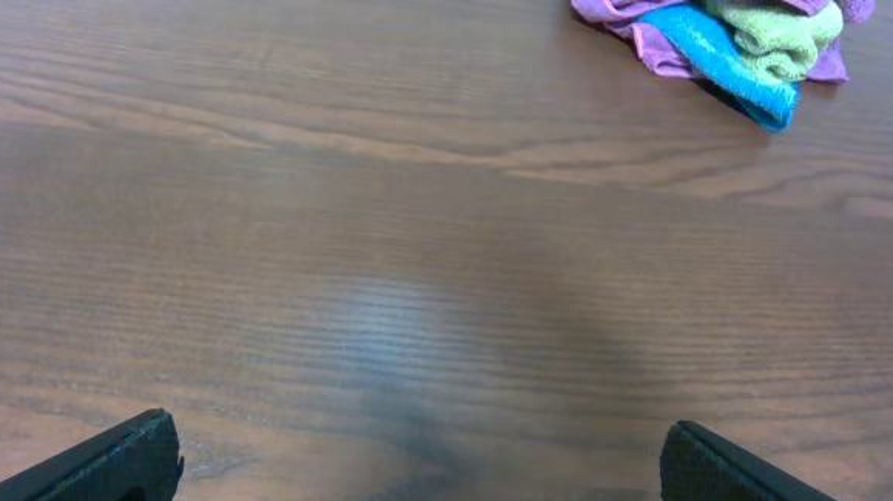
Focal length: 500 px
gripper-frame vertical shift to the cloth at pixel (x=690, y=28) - 8.5cm up
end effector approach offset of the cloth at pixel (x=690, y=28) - 34.6cm
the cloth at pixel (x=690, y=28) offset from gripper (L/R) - 20.4cm right
